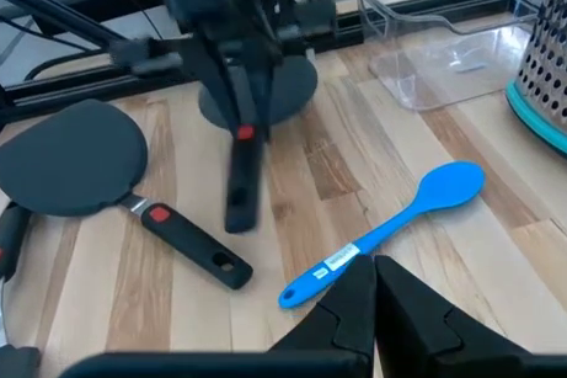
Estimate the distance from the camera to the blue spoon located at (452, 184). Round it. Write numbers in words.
thirty-four centimetres
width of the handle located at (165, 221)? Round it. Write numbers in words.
two centimetres
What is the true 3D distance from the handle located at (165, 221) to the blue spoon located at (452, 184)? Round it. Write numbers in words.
twenty-four centimetres
